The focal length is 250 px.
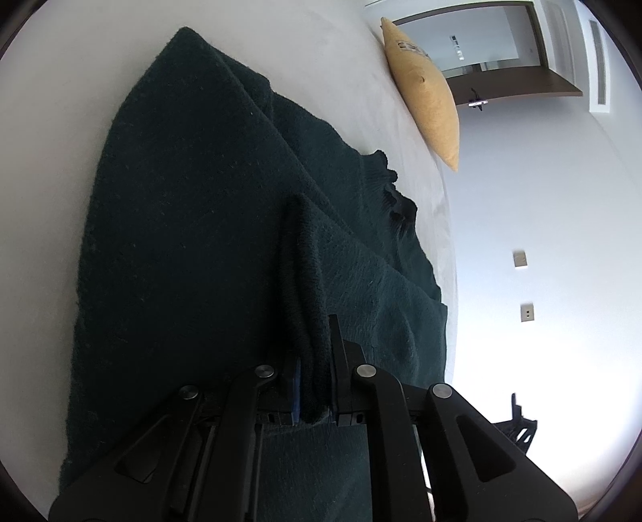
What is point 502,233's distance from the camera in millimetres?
1325

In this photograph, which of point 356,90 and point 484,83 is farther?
point 484,83

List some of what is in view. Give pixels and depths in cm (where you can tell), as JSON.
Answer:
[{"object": "yellow cushion", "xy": [425, 88]}, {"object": "white bed", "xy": [48, 140]}, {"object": "dark green knitted sweater", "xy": [192, 224], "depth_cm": 10.4}]

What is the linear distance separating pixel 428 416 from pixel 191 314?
102mm

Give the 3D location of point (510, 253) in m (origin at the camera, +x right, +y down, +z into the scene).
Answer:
(1.332, -0.028, 1.269)

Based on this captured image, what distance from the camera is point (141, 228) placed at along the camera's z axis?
87 millimetres

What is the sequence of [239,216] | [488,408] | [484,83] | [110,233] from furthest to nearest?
[484,83], [488,408], [239,216], [110,233]

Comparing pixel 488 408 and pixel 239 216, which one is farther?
pixel 488 408

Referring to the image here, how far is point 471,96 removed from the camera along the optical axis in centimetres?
156.6

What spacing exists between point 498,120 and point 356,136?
7.397 ft

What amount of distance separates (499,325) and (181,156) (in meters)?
1.752

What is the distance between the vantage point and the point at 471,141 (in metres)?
1.595

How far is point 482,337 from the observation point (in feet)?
4.120

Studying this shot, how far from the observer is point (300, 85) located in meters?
0.198

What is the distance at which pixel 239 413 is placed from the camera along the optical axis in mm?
62

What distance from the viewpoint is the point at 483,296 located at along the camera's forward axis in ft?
4.360

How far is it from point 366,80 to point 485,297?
60.29 inches

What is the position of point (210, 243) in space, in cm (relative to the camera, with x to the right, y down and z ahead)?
(-4.8, -0.7, 11.0)
